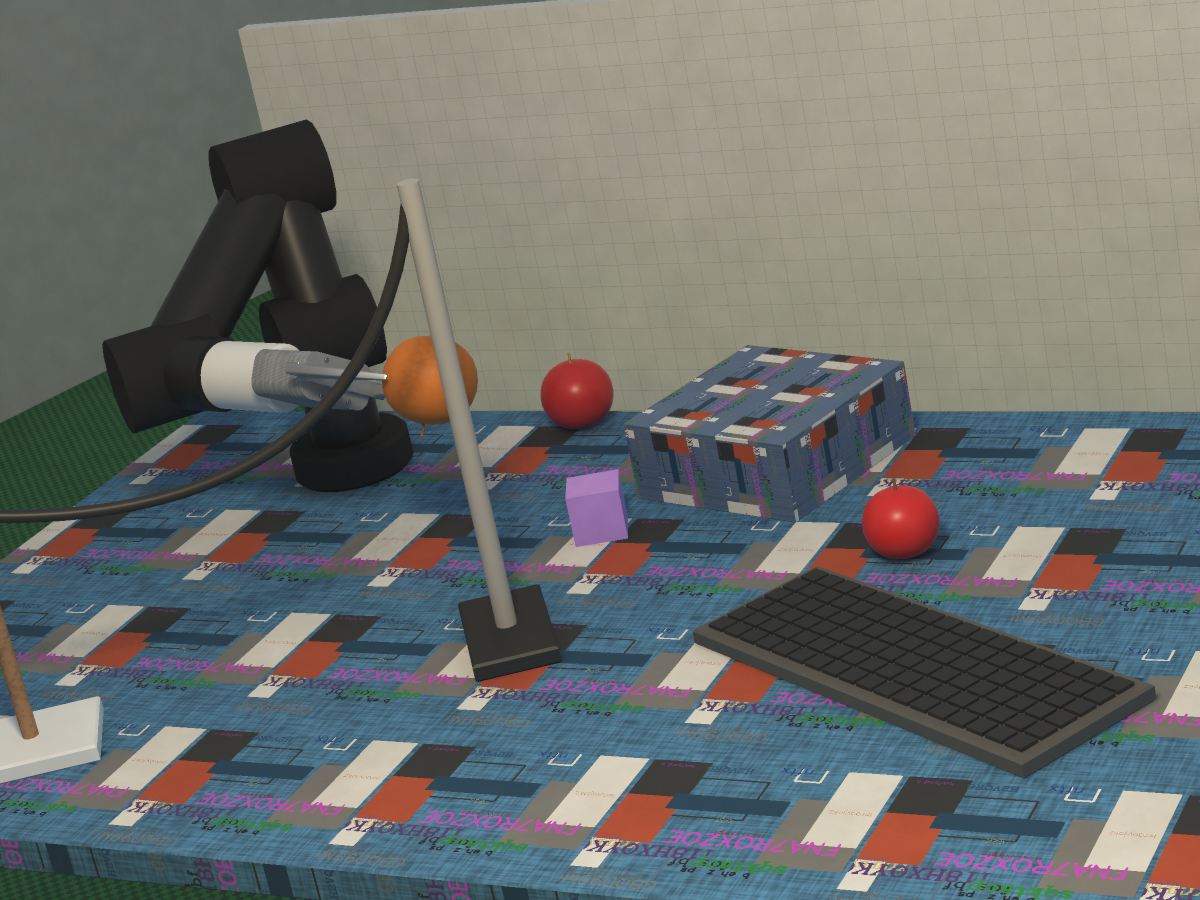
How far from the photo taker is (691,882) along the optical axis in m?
1.783

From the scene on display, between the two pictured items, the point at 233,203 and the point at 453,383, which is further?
the point at 233,203

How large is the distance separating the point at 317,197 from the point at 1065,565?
2.649ft

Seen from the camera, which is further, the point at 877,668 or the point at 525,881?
the point at 877,668

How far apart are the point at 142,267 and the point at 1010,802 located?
381.4 cm

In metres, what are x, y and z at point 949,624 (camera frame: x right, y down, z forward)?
(0.260, 0.130, 2.016)

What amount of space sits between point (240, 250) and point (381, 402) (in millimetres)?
579

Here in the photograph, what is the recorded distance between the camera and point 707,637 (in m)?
2.083

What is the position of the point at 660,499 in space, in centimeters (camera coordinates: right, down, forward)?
(5.3, 4.3, 237.1)

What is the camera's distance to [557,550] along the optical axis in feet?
7.605

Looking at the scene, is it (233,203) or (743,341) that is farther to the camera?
(743,341)

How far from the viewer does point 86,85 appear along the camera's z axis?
522.6cm

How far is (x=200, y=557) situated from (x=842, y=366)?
1.978 feet

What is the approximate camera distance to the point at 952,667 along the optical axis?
1.956m

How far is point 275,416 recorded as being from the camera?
9.054 feet

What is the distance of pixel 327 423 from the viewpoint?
8.312 feet

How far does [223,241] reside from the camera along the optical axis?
2.458 metres
